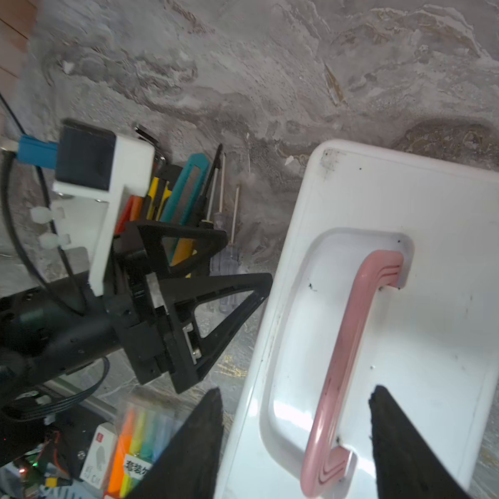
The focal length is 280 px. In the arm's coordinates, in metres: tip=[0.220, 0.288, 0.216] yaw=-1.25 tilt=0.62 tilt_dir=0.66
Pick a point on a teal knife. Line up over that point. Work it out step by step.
Teal knife: at (187, 203)
Spot straight below the gripper: (319, 345)
Gap right in the image ≈ -0.174 m
Gap up in the image ≈ 0.126 m
Image right, in the arm's axes = (cos(yaw), sin(yaw)) = (cos(-1.25), sin(-1.25)) = (0.315, -0.949)
Image up, in the arm's axes = (-sin(yaw), cos(yaw)) = (0.949, 0.315)
Move = gap right × image right + gap up × image up = -0.174 × (0.315, -0.949) + 0.126 × (0.949, 0.315) = (0.065, 0.205) m
Target = tip + move = (0.220, 0.288) + (0.065, 0.205) = (0.285, 0.493) m
Length of the move = √(0.065² + 0.205²) = 0.215 m
Lined up before moving (within 0.02 m)? 0.215 ≥ 0.02, so no
